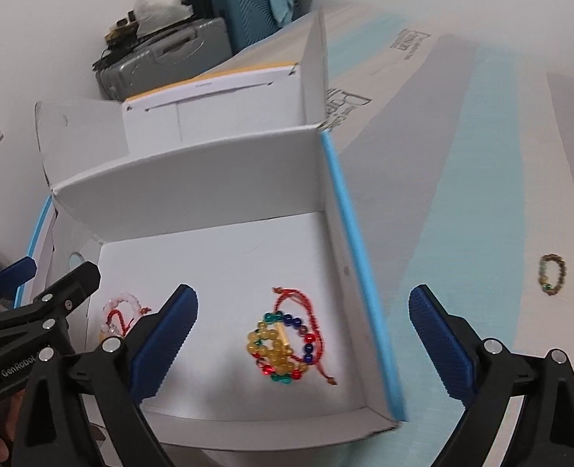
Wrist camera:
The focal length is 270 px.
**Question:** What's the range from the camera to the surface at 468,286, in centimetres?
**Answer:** 23.7 cm

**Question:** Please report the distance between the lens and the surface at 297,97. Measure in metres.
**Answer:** 0.412 m

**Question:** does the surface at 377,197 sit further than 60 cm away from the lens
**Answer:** no

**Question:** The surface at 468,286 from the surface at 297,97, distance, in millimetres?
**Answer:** 379 mm

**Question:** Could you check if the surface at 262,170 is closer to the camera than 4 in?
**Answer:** no

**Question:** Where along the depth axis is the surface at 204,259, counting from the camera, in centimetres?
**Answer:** 30.0 cm

